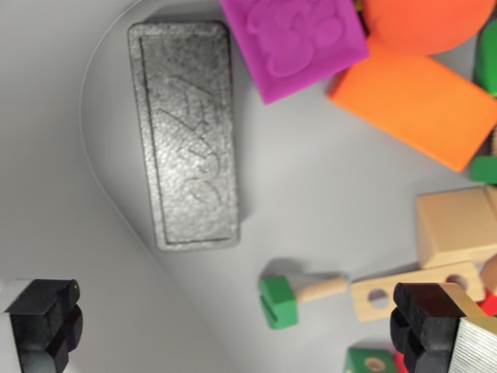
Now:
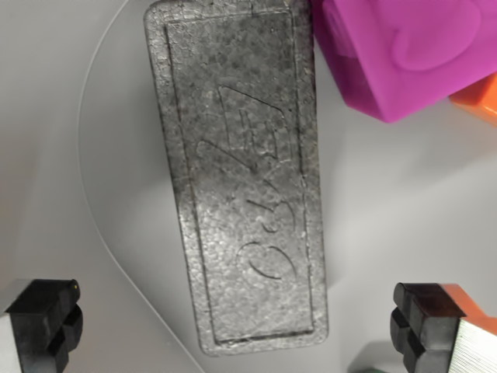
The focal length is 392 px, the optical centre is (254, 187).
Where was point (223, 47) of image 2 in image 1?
[175, 53]
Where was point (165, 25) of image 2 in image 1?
[140, 37]
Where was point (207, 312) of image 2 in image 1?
[161, 222]
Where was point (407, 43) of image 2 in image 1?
[274, 62]
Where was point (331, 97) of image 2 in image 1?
[249, 87]
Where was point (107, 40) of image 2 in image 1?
[102, 42]
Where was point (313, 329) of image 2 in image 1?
[230, 237]
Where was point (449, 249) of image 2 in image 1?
[325, 193]
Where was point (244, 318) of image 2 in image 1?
[186, 228]
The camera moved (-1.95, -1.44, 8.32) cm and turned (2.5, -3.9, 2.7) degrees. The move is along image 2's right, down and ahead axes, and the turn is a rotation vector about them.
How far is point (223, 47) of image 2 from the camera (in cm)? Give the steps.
Same point in image 1: (175, 53)
Lens distortion: small
With the camera's turn undone = (175, 53) rotated by (-2.5, 3.9, -2.7) degrees = (198, 76)
Shift in y = 76 - 47 = 29 px
Pixels from centre = 76 - 187 = -111 px
Depth = (focal length * move down - pixels from centre * move ahead) / shift = (392 * (-1.44) - (-111) * 8.32) / 29 = (-564.48 - (-923.52)) / 29 = 359.04 / 29 = 12.4 cm
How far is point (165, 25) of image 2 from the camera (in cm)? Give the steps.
Same point in image 1: (140, 37)
Lens distortion: small
With the camera's turn undone = (140, 37) rotated by (-2.5, 3.9, -2.7) degrees = (164, 63)
Shift in y = 63 - 25 = 38 px
Pixels from centre = 63 - 187 = -124 px
Depth = (focal length * move down - pixels from centre * move ahead) / shift = (392 * (-1.44) - (-124) * 8.32) / 38 = (-564.48 - (-1031.68)) / 38 = 467.2 / 38 = 12.3 cm
